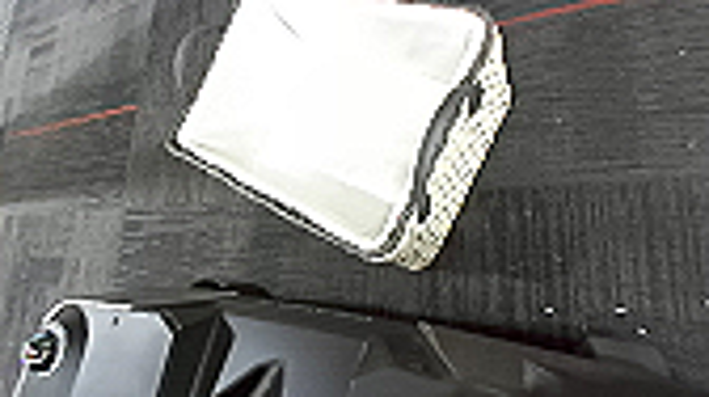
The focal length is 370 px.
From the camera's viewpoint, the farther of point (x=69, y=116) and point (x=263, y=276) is point (x=69, y=116).
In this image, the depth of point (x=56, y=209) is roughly 0.964 metres.
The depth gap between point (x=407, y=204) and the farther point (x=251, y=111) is 0.254 metres.
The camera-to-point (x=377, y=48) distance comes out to 0.535 metres.
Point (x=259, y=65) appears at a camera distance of 0.596 metres.
